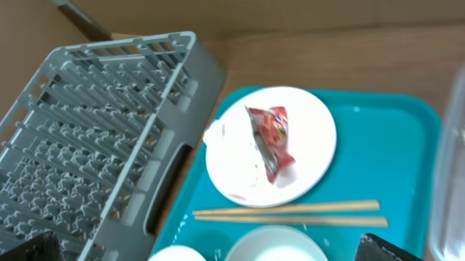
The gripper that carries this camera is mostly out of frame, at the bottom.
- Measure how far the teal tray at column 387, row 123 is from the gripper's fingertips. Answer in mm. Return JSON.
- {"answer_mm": 364}
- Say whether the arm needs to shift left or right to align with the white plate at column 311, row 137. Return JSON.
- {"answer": "right"}
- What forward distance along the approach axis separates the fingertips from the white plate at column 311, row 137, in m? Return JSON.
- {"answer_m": 0.295}
